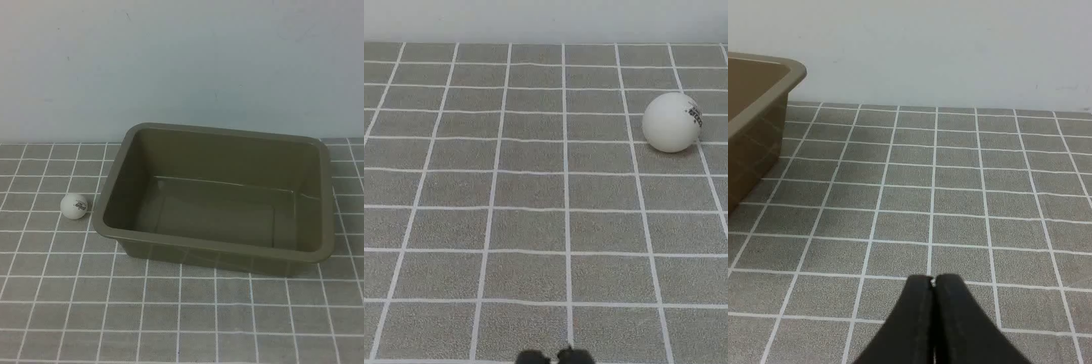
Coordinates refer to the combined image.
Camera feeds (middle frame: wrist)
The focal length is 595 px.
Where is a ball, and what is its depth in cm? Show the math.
Position in the image: (671, 122)
Endpoints: (672, 91), (672, 152)
Span in pixels = 152 − 91 = 61 px
Real span ≈ 4.2 cm
Distance from the camera = focal length × real span / span in pixels = 595 × 4.2 / 61 = 41.0 cm
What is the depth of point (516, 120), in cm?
44.7
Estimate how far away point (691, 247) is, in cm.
35.2
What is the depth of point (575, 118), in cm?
45.2
